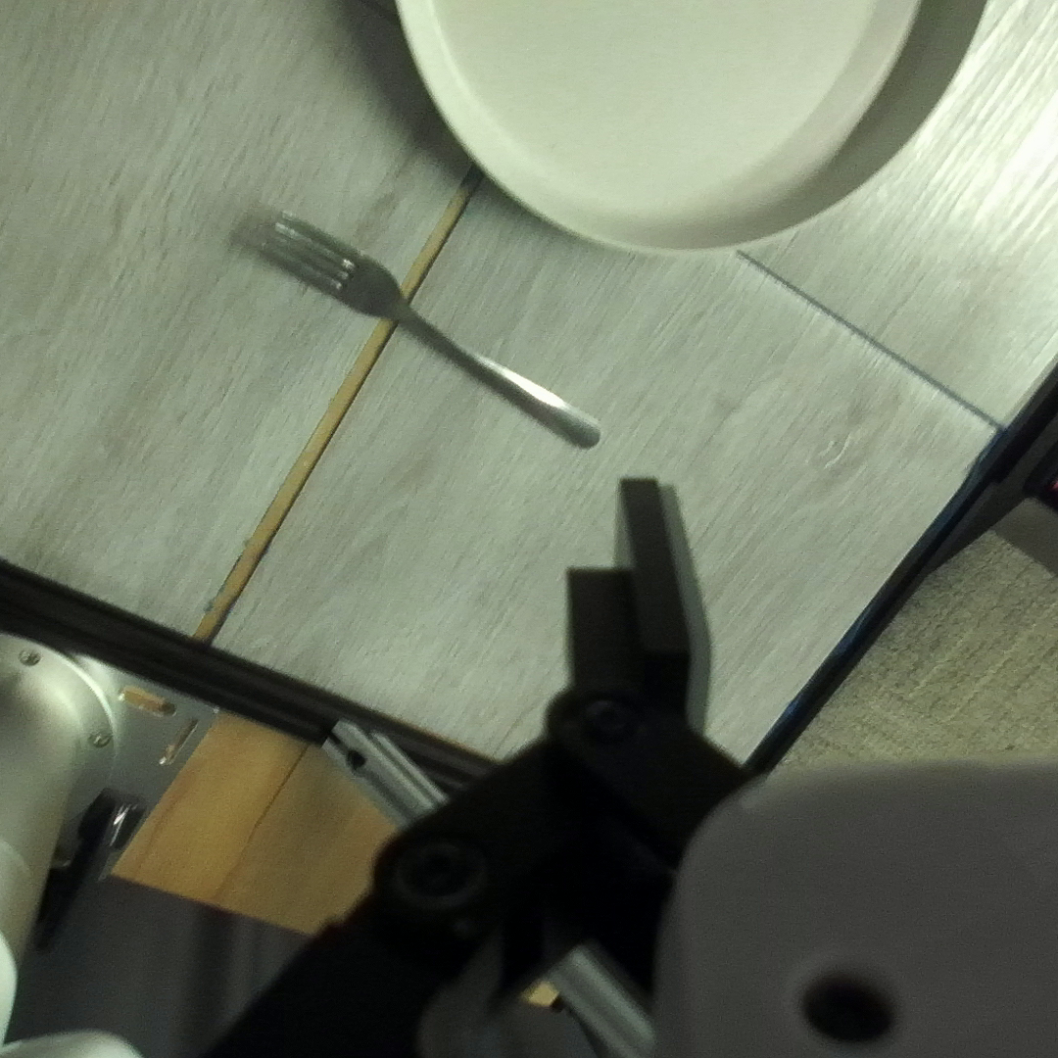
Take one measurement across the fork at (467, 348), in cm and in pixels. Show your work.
Actual span ≈ 17.5 cm
Edge pixels: (270, 229), (599, 427)
Span in pixels = √((599 − 270)² + (427 − 229)²) = 384 px
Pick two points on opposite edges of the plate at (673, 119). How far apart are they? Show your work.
Actual span ≈ 20.5 cm
Edge pixels: (450, 125), (918, 125)
Span in pixels = 918 − 450 = 468 px
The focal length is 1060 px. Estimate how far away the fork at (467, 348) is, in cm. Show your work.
Distance from the camera = focal length × actual span ÷ span in pixels = 1060 × 17.5 ÷ 384 = 48.3 cm
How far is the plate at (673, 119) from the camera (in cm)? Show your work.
Distance from the camera = focal length × actual span ÷ span in pixels = 1060 × 20.5 ÷ 468 = 46.4 cm
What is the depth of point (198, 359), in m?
0.465
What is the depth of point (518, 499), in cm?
52.3
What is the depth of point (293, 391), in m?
0.479
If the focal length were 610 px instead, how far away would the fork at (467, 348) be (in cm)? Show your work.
Distance from the camera = focal length × actual span ÷ span in pixels = 610 × 17.5 ÷ 384 = 27.8 cm
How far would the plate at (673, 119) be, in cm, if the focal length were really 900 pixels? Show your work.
Distance from the camera = focal length × actual span ÷ span in pixels = 900 × 20.5 ÷ 468 = 39.4 cm
